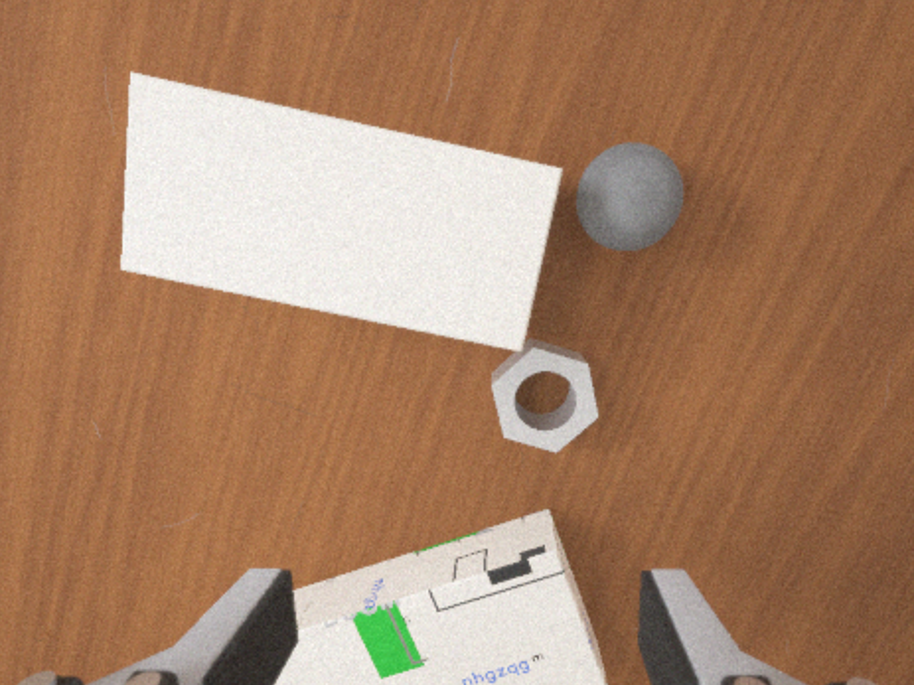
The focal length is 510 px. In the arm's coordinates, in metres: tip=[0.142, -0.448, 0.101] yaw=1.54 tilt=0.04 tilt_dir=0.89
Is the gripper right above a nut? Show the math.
Nut: pixel (555, 421)
Going straight down, the gripper lands at: (483, 409)
Offset right in the image ≈ 0.031 m
Offset up in the image ≈ -0.001 m
Image right, in the arm's axes = (cos(yaw), sin(yaw)) = (cos(1.54), sin(1.54)) = (0.031, 1.000)
Image up, in the arm's axes = (-sin(yaw), cos(yaw)) = (-1.000, 0.031)
Move = offset right * image right + offset up * image up = 0.031 * (0.031, 1.000) + (-0.001) * (-1.000, 0.031) = (0.002, 0.031) m
Target = tip + move = (0.142, -0.448) + (0.002, 0.031) = (0.144, -0.417) m
Length of the move = sqrt(0.002^2 + 0.031^2) = 0.031 m
Lined up (within 0.02 m)? 0.031 >= 0.02, so no
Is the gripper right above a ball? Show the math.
Ball: pixel (630, 196)
Going straight down, the gripper lands at: (483, 409)
Offset right in the image ≈ 0.051 m
Offset up in the image ≈ 0.086 m
Image right, in the arm's axes = (cos(yaw), sin(yaw)) = (cos(1.54), sin(1.54)) = (0.031, 1.000)
Image up, in the arm's axes = (-sin(yaw), cos(yaw)) = (-1.000, 0.031)
Move = offset right * image right + offset up * image up = 0.051 * (0.031, 1.000) + 0.086 * (-1.000, 0.031) = (-0.084, 0.054) m
Target = tip + move = (0.142, -0.448) + (-0.084, 0.054) = (0.058, -0.394) m
Length of the move = sqrt((-0.084)^2 + 0.054^2) = 0.100 m
Lined up (within 0.02 m)? 0.100 >= 0.02, so no
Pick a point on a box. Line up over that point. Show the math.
Box: pixel (332, 214)
Going straight down, the gripper lands at: (483, 409)
Offset right in the image ≈ -0.043 m
Offset up in the image ≈ 0.080 m
Image right, in the arm's axes = (cos(yaw), sin(yaw)) = (cos(1.54), sin(1.54)) = (0.031, 1.000)
Image up, in the arm's axes = (-sin(yaw), cos(yaw)) = (-1.000, 0.031)
Move = offset right * image right + offset up * image up = -0.043 * (0.031, 1.000) + 0.080 * (-1.000, 0.031) = (-0.081, -0.041) m
Target = tip + move = (0.142, -0.448) + (-0.081, -0.041) = (0.061, -0.489) m
Length of the move = sqrt((-0.081)^2 + (-0.041)^2) = 0.091 m
Lined up already (within 0.02 m)? 0.091 >= 0.02, so no
